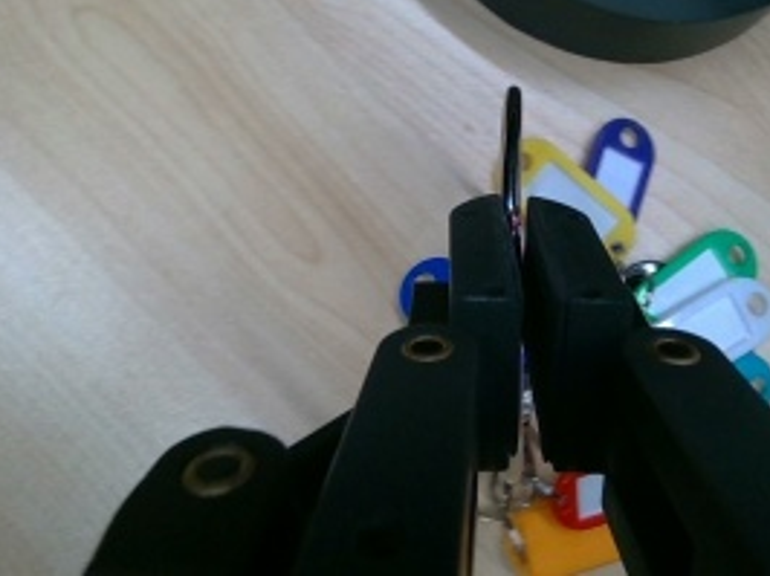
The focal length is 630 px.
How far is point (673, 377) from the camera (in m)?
0.07
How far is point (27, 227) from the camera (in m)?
0.17
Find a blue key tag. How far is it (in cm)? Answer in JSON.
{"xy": [618, 163], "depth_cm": 19.5}
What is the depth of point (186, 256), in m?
0.18
